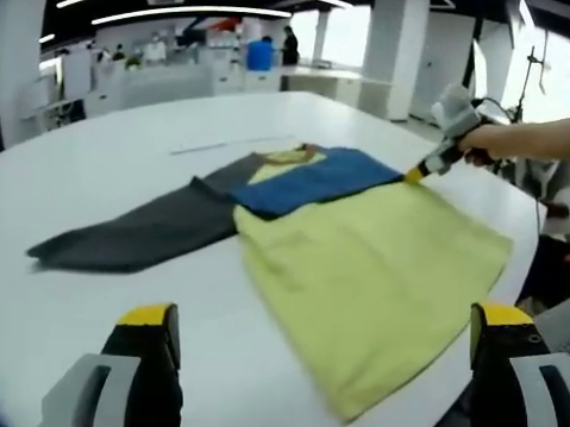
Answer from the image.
what depth is the dark grey sleeve @ (135,236) at
27.4cm
Range to the blue sleeve @ (313,180)?
39.8cm
How long would a straight line from the point at (309,104) to the garment @ (337,242) be?
80.3cm
Could you check if the garment @ (337,242) is closer to the camera than 20cm?
nope
Between the point at (273,355) and the point at (363,227), which is nearer the lens?
the point at (273,355)
Looking from the camera, how much further away is the point at (309,104) than the point at (419,362)?
77.7cm
Where along the depth axis is the point at (289,45), counting from the camera?
406.5cm
From where this photo was taken, how far away is the point at (313,277)?
24.5cm
